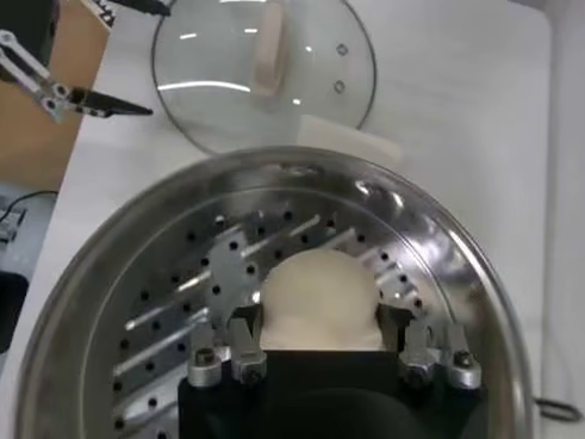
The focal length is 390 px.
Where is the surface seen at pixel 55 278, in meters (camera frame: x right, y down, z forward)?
(-0.257, 0.064, 0.427)

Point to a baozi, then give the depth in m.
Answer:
[318, 298], 0.220 m

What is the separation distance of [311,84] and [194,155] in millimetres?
175

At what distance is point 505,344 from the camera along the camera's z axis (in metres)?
0.237

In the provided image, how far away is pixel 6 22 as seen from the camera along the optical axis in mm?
281

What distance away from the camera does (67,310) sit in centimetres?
22.5

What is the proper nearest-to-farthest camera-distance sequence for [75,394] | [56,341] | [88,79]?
[56,341], [75,394], [88,79]

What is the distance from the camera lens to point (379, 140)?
282mm

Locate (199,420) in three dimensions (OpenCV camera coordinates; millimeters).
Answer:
(-30, 66, 128)

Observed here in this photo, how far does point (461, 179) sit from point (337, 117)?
18.1 centimetres

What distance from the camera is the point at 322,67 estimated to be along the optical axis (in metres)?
0.509

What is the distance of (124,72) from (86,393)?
1.228 ft

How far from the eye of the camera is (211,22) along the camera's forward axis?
0.506 meters

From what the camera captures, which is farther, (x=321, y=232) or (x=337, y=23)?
(x=337, y=23)

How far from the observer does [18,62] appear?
286mm

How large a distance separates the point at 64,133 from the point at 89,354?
1.161 m

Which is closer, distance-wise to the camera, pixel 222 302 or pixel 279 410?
pixel 279 410

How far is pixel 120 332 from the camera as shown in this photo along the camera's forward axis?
0.921 ft
